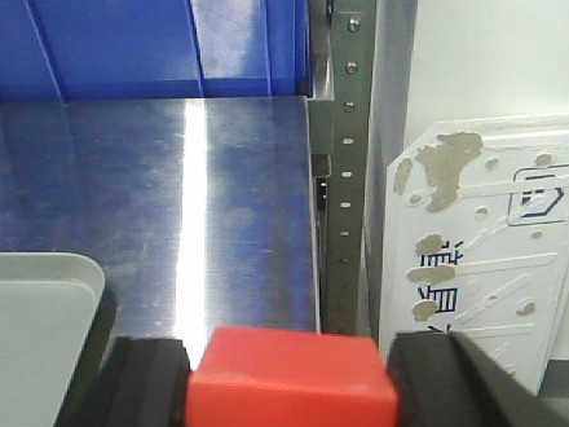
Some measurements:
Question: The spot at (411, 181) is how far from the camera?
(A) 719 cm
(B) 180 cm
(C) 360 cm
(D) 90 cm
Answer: (D) 90 cm

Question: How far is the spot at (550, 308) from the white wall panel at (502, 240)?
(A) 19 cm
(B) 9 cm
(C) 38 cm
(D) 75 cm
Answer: (A) 19 cm

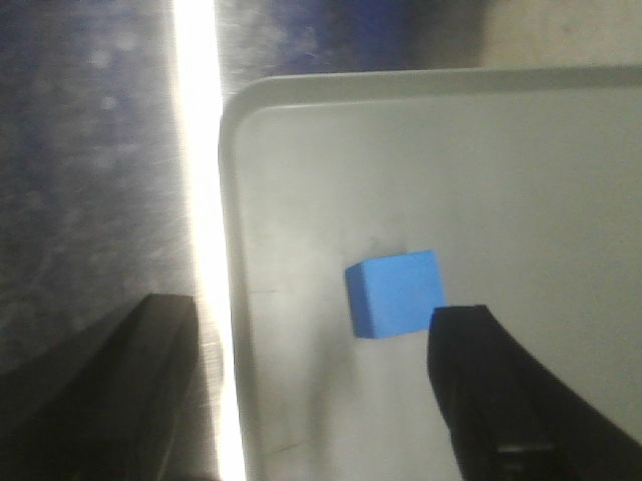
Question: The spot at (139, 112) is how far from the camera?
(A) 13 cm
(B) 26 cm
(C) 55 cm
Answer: (B) 26 cm

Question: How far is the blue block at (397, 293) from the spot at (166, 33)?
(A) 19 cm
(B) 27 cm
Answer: (A) 19 cm

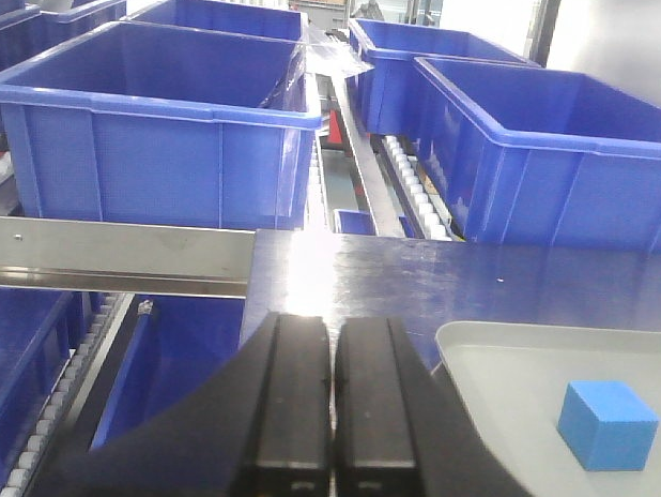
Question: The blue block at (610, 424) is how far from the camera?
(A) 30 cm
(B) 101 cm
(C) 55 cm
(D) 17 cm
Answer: (A) 30 cm

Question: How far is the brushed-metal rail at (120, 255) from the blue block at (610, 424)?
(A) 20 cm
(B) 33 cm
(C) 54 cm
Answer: (C) 54 cm

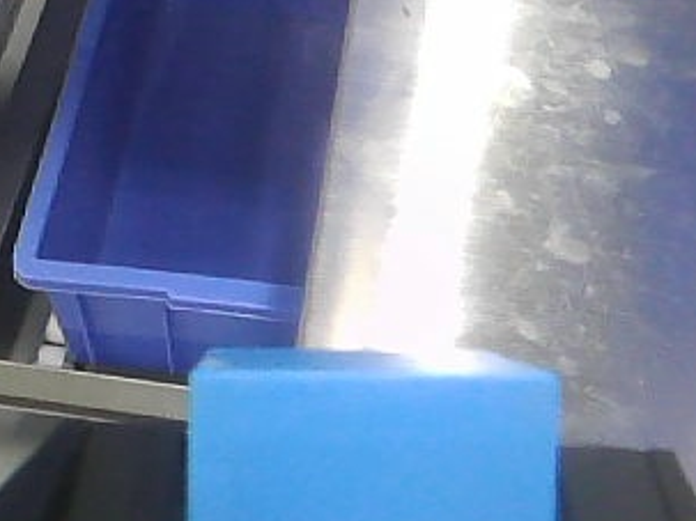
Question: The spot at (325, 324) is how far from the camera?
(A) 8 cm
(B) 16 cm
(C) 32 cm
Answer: (C) 32 cm

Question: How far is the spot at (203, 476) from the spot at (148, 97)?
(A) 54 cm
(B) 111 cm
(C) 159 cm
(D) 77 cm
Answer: (B) 111 cm

